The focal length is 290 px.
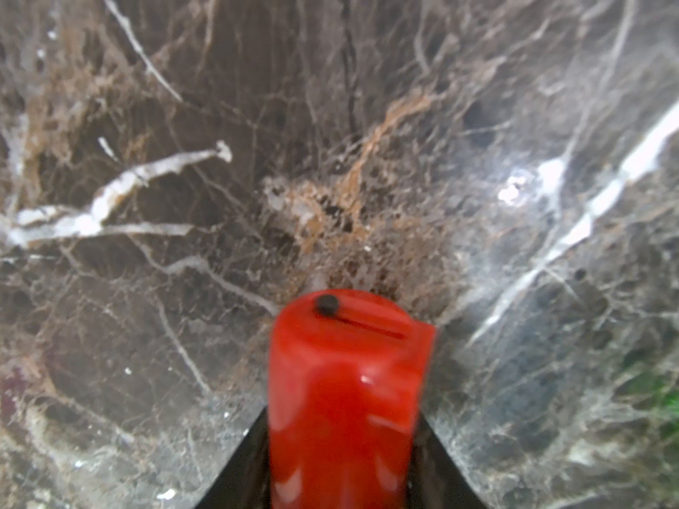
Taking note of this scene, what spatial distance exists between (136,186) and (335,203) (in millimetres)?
58

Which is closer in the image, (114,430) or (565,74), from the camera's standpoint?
(565,74)

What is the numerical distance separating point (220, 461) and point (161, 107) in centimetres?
8.4

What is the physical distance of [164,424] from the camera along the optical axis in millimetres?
111

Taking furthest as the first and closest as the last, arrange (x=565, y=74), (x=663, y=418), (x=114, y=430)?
(x=114, y=430)
(x=663, y=418)
(x=565, y=74)

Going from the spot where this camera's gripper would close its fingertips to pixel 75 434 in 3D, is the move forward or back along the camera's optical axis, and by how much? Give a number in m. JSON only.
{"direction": "forward", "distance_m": 0.023}

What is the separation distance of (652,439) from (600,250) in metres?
0.07

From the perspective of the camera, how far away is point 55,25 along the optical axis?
70 mm

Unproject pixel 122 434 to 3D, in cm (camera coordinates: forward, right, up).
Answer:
(11.5, -8.8, -6.8)

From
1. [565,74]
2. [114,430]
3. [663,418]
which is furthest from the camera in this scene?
[114,430]

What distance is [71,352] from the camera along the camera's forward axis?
104 mm

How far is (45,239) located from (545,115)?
14.5cm

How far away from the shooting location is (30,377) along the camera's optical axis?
0.363 ft

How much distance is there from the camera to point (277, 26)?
0.07 metres

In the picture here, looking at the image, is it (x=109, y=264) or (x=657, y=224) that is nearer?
(x=657, y=224)

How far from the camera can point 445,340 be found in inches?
3.38

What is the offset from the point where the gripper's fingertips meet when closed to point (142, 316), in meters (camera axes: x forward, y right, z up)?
(0.000, -0.066, 0.031)

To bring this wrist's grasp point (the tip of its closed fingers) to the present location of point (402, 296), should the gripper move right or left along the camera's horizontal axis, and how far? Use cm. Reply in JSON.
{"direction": "right", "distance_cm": 1.8}

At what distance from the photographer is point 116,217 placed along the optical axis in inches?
3.35

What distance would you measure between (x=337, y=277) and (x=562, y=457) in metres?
0.10

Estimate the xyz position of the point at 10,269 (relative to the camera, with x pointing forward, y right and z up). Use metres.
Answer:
(0.095, -0.111, -0.005)

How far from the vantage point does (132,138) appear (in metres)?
0.08

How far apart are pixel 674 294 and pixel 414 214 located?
0.232 ft

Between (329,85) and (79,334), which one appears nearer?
(329,85)

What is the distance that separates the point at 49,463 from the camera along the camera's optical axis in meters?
0.13

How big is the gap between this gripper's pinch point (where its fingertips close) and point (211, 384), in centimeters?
4.7

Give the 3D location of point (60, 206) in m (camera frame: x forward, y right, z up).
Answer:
(0.086, -0.085, 0.013)
